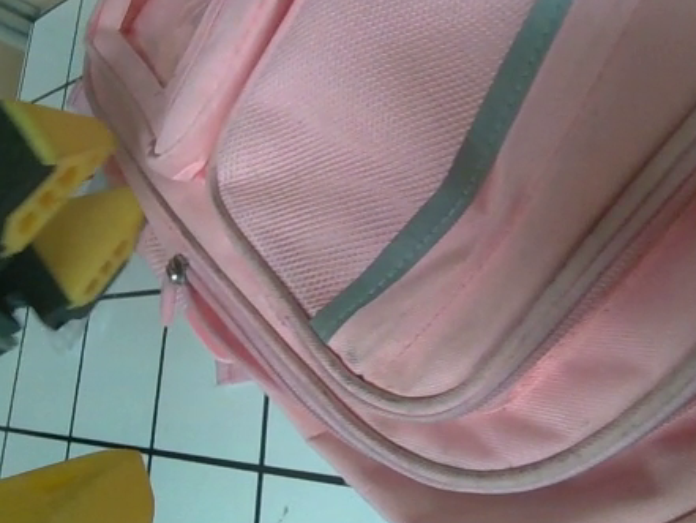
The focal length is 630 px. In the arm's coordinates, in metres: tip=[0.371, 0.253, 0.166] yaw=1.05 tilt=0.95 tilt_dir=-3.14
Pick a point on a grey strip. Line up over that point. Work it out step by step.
Grey strip: pixel (490, 141)
Where the gripper would land: (615, 467)
Offset right in the image ≈ -0.010 m
Offset up in the image ≈ 0.080 m
Image right, in the arm's axes = (cos(yaw), sin(yaw)) = (cos(1.05), sin(1.05)) = (0.498, 0.867)
Image up, in the arm's axes = (-sin(yaw), cos(yaw)) = (-0.867, 0.498)
Move = offset right × image right + offset up × image up = -0.010 × (0.498, 0.867) + 0.080 × (-0.867, 0.498) = (-0.074, 0.031) m
Goal = tip + move = (0.371, 0.253) + (-0.074, 0.031) = (0.297, 0.284) m
Length of the move = √((-0.074)² + 0.031²) = 0.080 m
Lined up before moving (within 0.02 m)? 0.080 ≥ 0.02, so no
